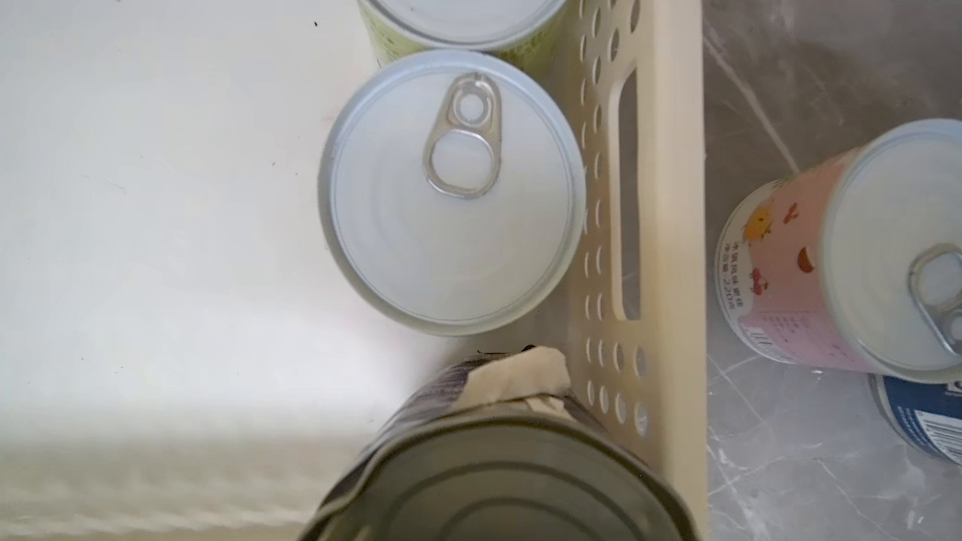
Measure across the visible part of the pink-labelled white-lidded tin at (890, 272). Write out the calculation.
True size ≈ 7.2 cm
Edges: (840, 155), (937, 382)
Size in pixels = sqrt((937 - 840)^2 + (382 - 155)^2) = 247 px
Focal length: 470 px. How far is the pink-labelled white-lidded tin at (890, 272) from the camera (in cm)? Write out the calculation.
Depth = focal length * true size / size in pixels = 470 * 7.2 / 247 = 13.7 cm
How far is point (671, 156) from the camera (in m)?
0.126
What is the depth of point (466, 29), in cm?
13.8
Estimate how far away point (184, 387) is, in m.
0.191
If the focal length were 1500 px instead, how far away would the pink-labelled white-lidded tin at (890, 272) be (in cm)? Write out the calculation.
Depth = focal length * true size / size in pixels = 1500 * 7.2 / 247 = 43.7 cm
